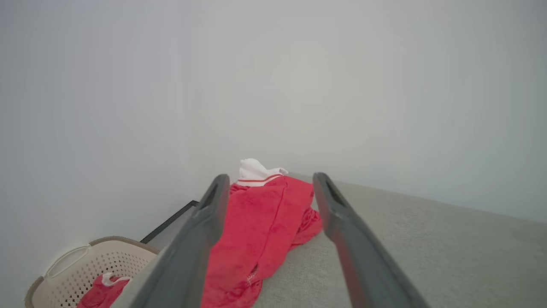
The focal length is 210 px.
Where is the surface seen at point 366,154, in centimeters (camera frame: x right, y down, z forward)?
(28.7, 2.0, 63.2)

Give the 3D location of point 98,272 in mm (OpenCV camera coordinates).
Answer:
(-473, 339, 540)

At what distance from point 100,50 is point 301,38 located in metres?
0.549

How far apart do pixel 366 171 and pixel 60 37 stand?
86.6 cm

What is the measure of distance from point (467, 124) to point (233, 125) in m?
0.693

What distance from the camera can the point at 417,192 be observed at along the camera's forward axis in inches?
24.30

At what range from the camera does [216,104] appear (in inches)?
29.61

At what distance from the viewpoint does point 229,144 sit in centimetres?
78.2

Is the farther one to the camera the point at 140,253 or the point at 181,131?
the point at 181,131

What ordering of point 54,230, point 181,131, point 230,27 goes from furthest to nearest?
point 181,131 → point 230,27 → point 54,230

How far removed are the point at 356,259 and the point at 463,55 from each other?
66.8cm

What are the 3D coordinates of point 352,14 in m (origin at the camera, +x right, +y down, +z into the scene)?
(0.209, -0.349, 0.536)

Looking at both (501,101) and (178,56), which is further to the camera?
(178,56)

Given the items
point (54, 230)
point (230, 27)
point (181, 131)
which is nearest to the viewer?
point (54, 230)

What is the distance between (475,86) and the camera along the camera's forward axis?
0.497 metres

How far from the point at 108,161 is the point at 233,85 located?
439 millimetres

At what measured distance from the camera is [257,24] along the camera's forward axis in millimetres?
622

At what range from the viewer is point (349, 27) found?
0.547 meters

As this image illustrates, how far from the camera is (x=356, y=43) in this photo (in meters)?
0.553

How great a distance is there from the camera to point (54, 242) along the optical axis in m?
0.469

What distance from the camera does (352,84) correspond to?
587 millimetres

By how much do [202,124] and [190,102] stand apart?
0.094 meters
